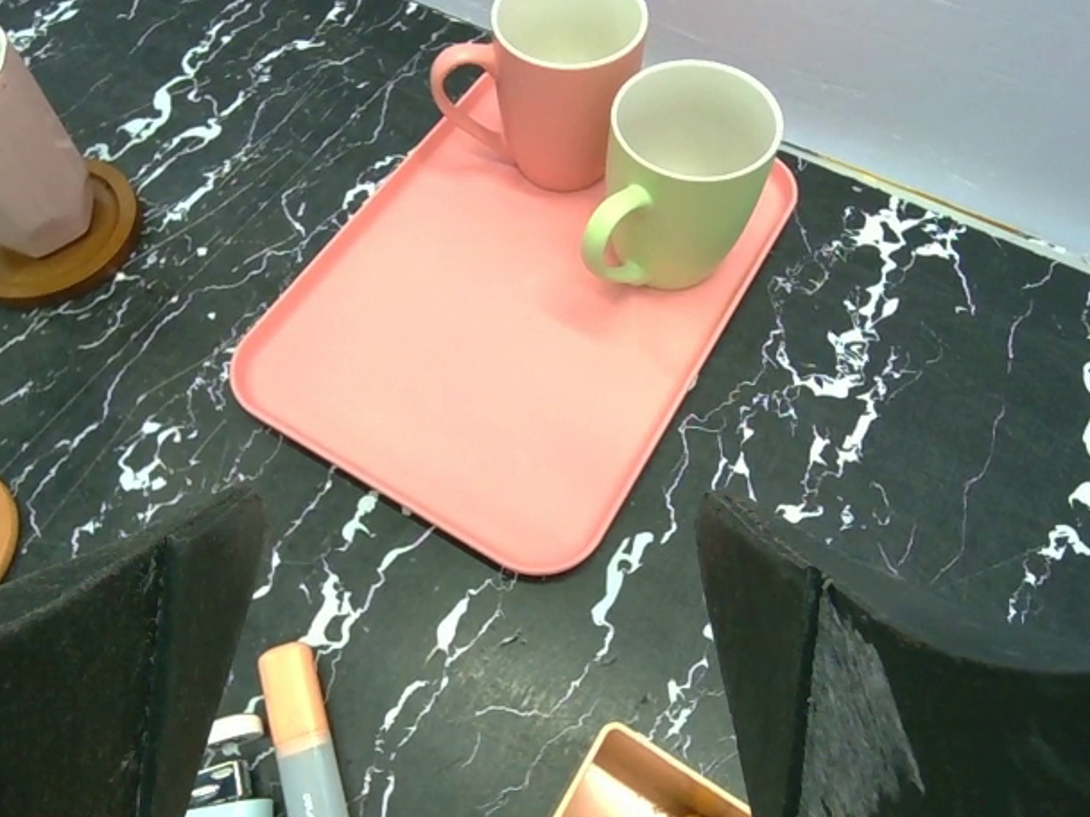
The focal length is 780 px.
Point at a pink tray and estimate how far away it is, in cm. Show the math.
Pixel: (468, 371)
Endpoints: (365, 204), (686, 391)
Apparent size = sqrt((686 - 365)^2 + (391 - 204)^2) = 371 px
Actual size ≈ 22.1 cm
Distance from the camera = focal length * actual size / apparent size = 780 * 22.1 / 371 = 46.5 cm
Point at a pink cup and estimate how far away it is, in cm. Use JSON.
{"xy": [9, 169], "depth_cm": 39.3}
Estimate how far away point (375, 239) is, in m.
0.466
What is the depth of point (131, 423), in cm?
41.5
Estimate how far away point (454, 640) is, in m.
0.361
